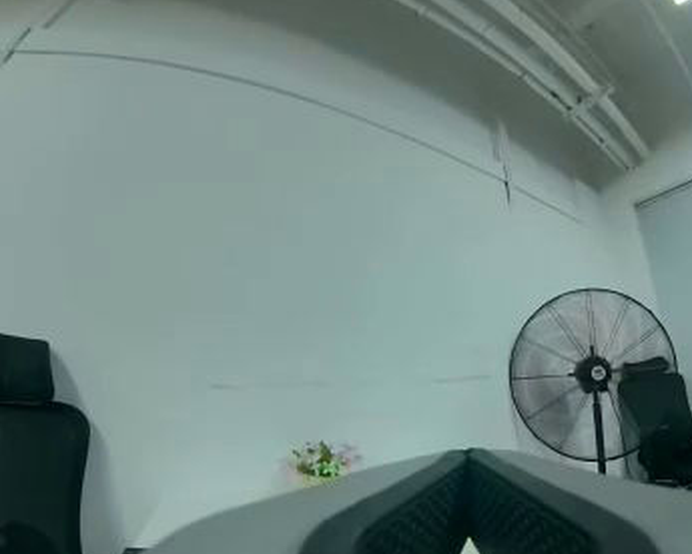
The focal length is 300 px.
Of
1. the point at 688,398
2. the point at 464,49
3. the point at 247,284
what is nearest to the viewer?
the point at 247,284

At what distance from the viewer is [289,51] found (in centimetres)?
132.4

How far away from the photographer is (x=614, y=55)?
165.4 centimetres

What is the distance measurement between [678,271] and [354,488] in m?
2.714

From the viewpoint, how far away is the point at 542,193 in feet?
5.542

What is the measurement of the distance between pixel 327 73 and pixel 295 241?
0.890 meters

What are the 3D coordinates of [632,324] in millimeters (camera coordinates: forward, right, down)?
(904, 1213, 186)

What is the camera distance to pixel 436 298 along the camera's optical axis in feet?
3.772

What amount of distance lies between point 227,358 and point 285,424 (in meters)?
0.248

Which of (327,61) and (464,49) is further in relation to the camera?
(464,49)

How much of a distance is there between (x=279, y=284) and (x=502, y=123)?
1774 mm

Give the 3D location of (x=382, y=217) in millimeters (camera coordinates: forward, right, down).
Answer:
(1192, 134, -233)

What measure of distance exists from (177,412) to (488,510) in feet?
2.996

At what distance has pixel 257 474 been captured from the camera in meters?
0.775

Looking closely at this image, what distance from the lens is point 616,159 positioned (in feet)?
5.737

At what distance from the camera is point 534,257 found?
1.444 meters

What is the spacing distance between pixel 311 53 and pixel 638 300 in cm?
270.6

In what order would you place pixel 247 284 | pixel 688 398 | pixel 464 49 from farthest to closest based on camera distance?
1. pixel 464 49
2. pixel 688 398
3. pixel 247 284

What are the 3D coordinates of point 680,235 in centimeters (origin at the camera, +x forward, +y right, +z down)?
(136.4, 243.1, -40.5)

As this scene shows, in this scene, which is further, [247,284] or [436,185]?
[436,185]

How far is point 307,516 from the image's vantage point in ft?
0.227

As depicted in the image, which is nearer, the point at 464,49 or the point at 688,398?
the point at 688,398

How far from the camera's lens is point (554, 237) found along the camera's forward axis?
1579 mm
